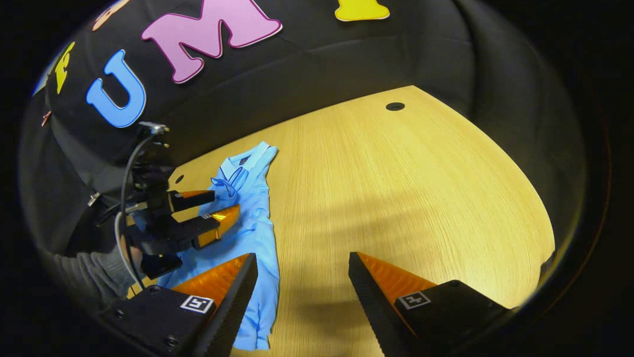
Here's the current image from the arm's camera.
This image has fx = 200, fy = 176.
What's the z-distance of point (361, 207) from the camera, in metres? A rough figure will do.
0.27 metres

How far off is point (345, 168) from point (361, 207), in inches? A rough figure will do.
4 inches

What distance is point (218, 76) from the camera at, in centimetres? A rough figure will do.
41 centimetres

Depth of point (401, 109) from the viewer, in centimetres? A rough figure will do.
41 centimetres

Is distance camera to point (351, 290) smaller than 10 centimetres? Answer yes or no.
no

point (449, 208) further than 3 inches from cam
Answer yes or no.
yes

